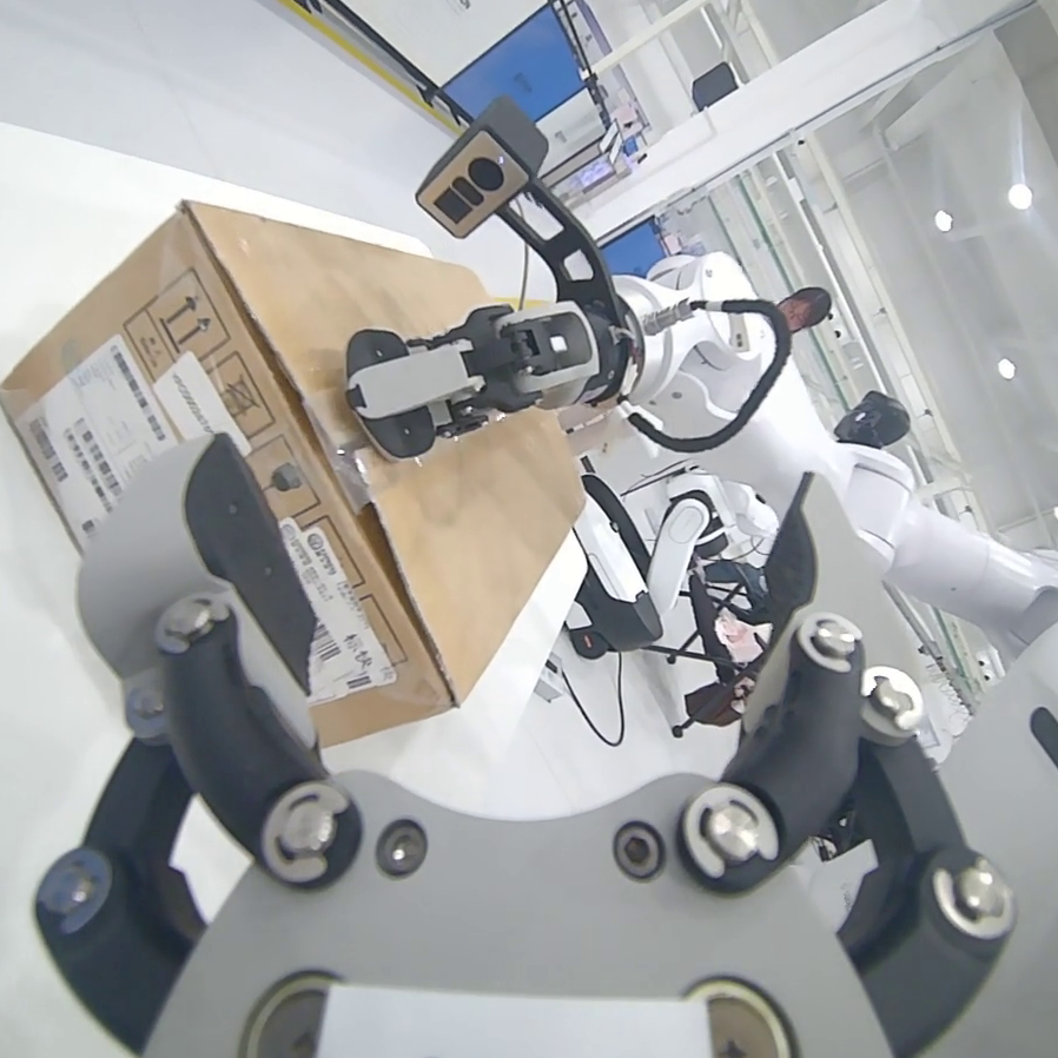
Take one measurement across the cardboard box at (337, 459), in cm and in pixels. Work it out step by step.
Physical size ≈ 25.5 cm
Opposite edges: (111, 276), (521, 607)
Apparent size = sqrt((521 - 111)^2 + (607 - 276)^2) = 527 px
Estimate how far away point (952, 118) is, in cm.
549.3
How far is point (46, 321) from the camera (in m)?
0.31
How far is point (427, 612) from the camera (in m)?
0.24
